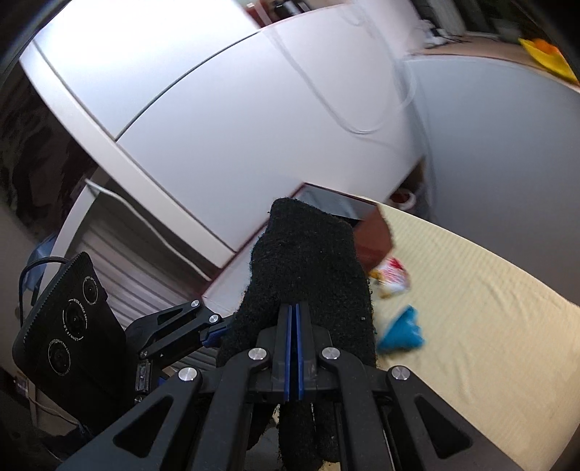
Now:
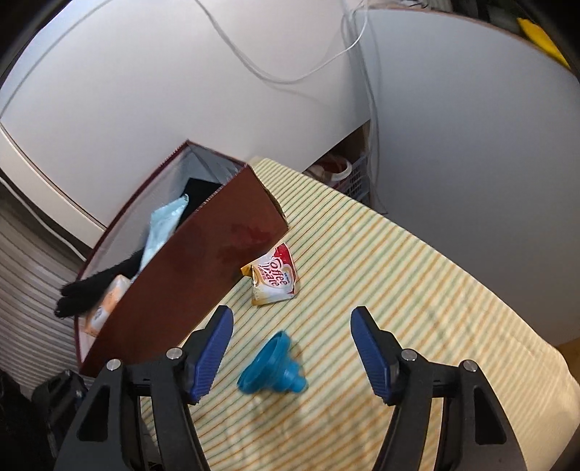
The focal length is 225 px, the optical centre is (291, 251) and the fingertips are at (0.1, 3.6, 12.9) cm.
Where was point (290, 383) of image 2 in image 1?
[416, 342]
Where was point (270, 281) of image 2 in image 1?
[391, 280]
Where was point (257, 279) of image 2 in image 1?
[383, 280]
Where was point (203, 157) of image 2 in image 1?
[317, 195]
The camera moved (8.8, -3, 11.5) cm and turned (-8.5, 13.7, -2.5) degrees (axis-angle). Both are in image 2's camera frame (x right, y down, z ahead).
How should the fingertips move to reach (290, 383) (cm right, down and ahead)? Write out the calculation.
In image 1: (416, 342)
Lens distortion: large, but it mostly cancels out here
With the camera's turn undone = (416, 342) rotated by (8.5, -13.7, 2.5) degrees = (346, 302)
Shift in y = 302 - 383 = -81 px
Pixels from centre = 302 - 251 = 51 px
Depth = (focal length * move down - pixels from centre * move ahead) / shift = (225 * (-3) - 51 * 11.5) / (-81) = (-675 - 586.5) / (-81) = -1261.5 / (-81) = 15.6 cm
Right of the camera ~ 0.0 cm
Down from the camera ~ 10.4 cm
Offset = (right, down, depth) - fingertips = (0.0, 10.4, 15.6) - (0.1, 3.6, 12.9) = (-0.1, 6.8, 2.7) cm
Between the fingers? no
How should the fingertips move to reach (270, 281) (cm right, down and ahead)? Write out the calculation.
In image 1: (391, 280)
Lens distortion: too large to triangulate
Depth ~ 22.0 cm
Right of the camera = (x - centre x) * depth / focal length = (270 - 291) * 22.0 / 225 = -2.1 cm
Down from the camera = (y - centre y) * depth / focal length = (281 - 251) * 22.0 / 225 = 2.9 cm
Offset = (right, down, depth) - fingertips = (-2.1, 2.9, 22.0) - (0.1, 3.6, 12.9) = (-2.2, -0.7, 9.1) cm
Between the fingers? no
